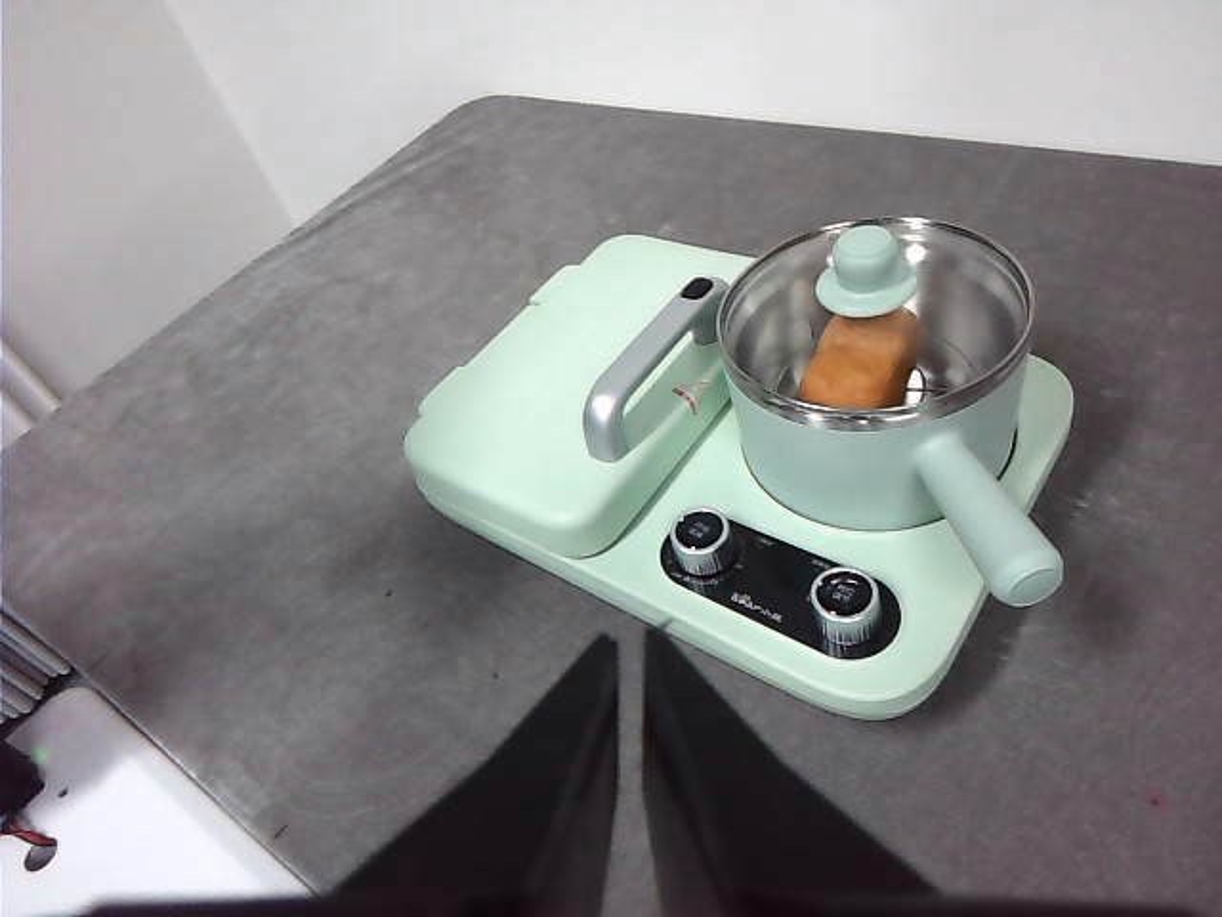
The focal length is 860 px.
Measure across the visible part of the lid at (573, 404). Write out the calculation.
Real size: about 25.8 cm
Edge pixels: (474, 527), (701, 249)
Apparent size = sqrt((701 - 474)^2 + (527 - 249)^2) = 359 px
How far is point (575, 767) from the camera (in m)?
0.084
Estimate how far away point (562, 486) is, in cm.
50.2
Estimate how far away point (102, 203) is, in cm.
135.1
